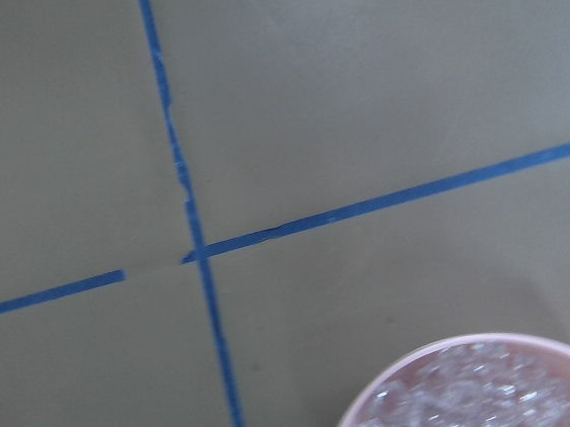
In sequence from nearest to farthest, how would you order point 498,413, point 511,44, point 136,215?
point 498,413, point 511,44, point 136,215

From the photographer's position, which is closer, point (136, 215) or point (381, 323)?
point (381, 323)

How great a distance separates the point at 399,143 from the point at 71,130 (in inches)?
11.47

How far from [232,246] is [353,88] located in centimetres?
16.6

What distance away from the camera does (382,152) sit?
37.9 cm

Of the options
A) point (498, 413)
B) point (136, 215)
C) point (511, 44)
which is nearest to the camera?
point (498, 413)

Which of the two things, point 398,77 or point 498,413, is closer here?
point 498,413

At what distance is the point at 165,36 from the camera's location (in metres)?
0.415

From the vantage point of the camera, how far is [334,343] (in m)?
0.378

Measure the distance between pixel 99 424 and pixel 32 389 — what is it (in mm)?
71

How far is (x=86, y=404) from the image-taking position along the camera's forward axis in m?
0.411

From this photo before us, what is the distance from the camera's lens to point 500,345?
12.44 inches

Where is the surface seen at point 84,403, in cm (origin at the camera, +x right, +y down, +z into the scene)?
(-17.6, 16.6, 41.1)

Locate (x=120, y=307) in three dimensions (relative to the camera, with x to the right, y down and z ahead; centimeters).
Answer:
(-14.3, 8.2, 40.9)

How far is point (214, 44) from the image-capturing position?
407 mm

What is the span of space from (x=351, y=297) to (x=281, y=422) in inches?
4.58

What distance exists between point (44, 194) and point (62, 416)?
19.8cm

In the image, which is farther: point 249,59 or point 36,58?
point 36,58

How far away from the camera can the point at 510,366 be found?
31.9 centimetres

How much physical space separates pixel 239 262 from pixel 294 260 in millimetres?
46

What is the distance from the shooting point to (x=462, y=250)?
0.365 metres

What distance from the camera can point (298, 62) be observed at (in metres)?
0.393

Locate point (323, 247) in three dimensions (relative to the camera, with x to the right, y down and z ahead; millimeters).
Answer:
(31, 28, 383)
